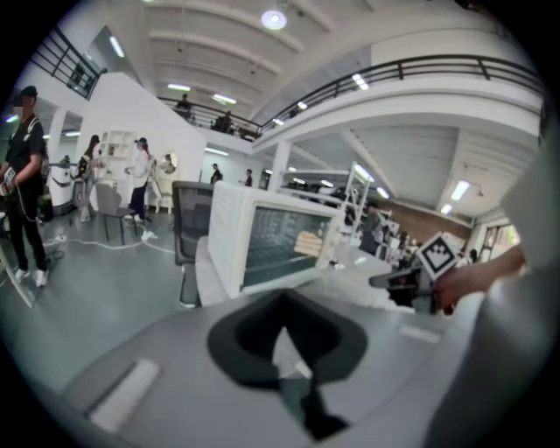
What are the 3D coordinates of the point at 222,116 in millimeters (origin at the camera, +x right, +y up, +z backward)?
(-2272, 4181, -3993)

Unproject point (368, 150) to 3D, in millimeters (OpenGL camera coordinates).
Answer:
(2113, 1793, -2602)

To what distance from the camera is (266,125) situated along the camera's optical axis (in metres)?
4.56

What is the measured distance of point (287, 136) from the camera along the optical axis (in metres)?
2.79

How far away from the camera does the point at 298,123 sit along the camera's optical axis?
241.7cm

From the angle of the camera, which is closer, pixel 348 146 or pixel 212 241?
pixel 212 241

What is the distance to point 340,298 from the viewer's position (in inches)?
15.31

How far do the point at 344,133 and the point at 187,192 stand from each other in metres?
2.67

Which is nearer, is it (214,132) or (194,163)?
(194,163)

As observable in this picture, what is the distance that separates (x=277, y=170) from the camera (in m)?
3.07

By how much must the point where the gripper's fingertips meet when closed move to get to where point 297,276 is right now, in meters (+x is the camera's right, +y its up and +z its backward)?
(0.048, -0.122, -0.320)

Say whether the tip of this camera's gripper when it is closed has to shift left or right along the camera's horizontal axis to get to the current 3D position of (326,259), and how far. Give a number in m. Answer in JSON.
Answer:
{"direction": "right", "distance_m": 0.177}

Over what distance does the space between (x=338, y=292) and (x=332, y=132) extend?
2.56m

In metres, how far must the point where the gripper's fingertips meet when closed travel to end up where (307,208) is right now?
0.25

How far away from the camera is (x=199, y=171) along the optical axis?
9.695 feet

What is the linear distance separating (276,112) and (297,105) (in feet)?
12.05

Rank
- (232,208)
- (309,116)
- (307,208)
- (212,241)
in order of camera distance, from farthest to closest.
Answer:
(309,116), (212,241), (307,208), (232,208)

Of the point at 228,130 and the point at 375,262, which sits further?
the point at 228,130

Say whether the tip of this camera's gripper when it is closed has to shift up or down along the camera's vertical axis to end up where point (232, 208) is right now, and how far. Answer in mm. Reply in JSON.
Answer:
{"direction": "up", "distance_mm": 86}

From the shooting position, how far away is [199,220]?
77.8cm

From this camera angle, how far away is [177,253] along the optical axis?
758 mm

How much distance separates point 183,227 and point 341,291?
3.248ft

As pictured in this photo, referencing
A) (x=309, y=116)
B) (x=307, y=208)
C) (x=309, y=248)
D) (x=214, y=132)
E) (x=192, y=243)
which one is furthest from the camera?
(x=214, y=132)

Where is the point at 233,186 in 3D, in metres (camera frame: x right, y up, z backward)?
(-0.103, 0.081, -0.266)

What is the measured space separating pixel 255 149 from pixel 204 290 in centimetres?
516.8

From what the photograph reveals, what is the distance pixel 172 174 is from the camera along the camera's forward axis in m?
2.55

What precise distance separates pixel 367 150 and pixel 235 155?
5087 mm
